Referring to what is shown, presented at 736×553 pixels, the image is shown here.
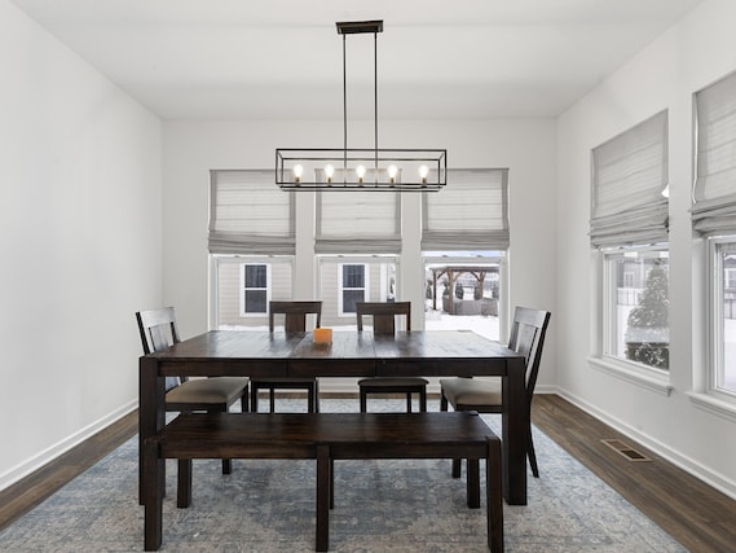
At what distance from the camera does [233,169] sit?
485 cm

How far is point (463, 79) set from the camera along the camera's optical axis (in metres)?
3.89

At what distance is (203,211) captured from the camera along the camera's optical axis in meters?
4.84

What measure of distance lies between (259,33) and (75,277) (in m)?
2.14

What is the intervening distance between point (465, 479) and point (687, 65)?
9.42 ft

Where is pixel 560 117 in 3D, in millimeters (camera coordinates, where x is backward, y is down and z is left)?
(-4785, -1585, -1917)

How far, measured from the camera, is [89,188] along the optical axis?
11.6ft

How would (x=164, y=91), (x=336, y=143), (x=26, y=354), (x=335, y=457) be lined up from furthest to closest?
(x=336, y=143), (x=164, y=91), (x=26, y=354), (x=335, y=457)

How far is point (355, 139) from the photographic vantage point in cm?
485

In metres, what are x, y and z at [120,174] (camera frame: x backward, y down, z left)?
(-4.02, -0.88, 2.13)

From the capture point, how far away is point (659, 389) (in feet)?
10.5

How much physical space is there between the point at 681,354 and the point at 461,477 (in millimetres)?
1604

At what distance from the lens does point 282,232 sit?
4.89 m

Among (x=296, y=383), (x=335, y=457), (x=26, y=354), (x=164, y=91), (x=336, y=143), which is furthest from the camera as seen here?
(x=336, y=143)

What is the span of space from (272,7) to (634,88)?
2.65m

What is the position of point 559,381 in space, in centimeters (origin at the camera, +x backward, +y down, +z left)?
(-483, 105, -192)

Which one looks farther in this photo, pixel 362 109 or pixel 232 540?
pixel 362 109

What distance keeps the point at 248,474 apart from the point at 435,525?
1168mm

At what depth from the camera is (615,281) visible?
161 inches

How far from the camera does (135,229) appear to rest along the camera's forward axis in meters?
4.25

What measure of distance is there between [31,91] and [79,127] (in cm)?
52

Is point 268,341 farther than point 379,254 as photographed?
No

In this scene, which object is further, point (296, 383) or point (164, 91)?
point (164, 91)
